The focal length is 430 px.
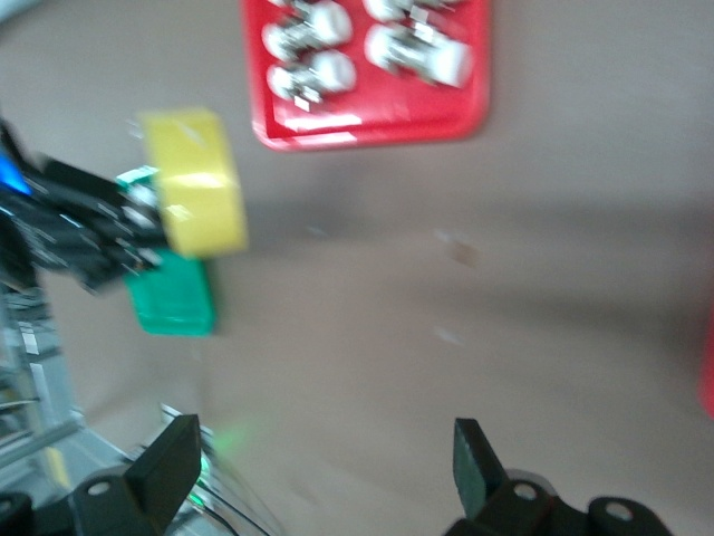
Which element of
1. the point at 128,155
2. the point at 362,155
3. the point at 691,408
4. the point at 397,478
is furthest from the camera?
the point at 128,155

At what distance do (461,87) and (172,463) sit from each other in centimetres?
44.8

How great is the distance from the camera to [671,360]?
1.372ft

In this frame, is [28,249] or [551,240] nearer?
[28,249]

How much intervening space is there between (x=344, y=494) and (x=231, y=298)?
0.404 metres

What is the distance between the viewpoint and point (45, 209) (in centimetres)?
36.7

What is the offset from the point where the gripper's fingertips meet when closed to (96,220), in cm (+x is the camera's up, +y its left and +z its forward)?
(10.3, 22.0, 21.1)

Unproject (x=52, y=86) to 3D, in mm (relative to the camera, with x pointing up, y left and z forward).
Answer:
(429, 718, 1001)

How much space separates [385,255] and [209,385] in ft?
1.855

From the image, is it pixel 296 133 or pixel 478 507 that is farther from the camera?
pixel 296 133

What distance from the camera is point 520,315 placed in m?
0.494

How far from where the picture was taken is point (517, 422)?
1.738 feet

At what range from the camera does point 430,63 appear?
0.430 metres

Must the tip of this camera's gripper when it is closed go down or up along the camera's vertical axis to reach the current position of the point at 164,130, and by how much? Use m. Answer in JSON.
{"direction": "up", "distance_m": 0.173}

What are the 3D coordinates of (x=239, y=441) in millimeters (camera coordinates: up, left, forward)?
(-365, 256, 913)

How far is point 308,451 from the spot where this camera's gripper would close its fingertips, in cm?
68.1

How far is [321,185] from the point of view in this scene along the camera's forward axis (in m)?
0.614

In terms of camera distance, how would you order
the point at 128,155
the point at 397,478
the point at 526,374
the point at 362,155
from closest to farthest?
the point at 526,374, the point at 362,155, the point at 397,478, the point at 128,155

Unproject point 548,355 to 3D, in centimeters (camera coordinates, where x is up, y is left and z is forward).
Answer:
(-9.7, -21.4, 48.7)

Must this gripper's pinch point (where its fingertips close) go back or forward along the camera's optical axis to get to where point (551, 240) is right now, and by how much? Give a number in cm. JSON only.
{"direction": "forward", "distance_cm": 29.1}

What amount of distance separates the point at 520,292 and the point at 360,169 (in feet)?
0.830

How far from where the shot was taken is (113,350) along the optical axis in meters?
1.171

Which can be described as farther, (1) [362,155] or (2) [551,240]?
(1) [362,155]

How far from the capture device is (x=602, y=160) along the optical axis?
409 millimetres

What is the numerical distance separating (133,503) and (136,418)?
4.204ft

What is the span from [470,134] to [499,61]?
0.076 meters

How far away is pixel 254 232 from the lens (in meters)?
0.719
